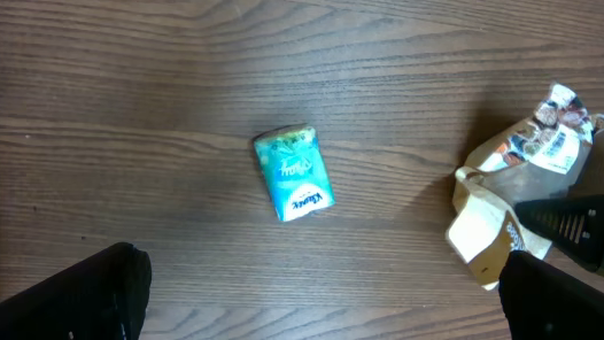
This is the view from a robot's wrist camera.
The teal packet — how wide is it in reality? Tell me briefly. Approximately 50 mm.
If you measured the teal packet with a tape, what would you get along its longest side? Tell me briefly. Around 76 mm, longest side.
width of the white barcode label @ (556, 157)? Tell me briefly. Just about 39 mm.
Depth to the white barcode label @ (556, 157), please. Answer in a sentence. The white barcode label @ (556, 157) sits about 323 mm away.
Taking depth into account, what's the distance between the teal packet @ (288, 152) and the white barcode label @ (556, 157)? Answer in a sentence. They're about 232 mm apart.
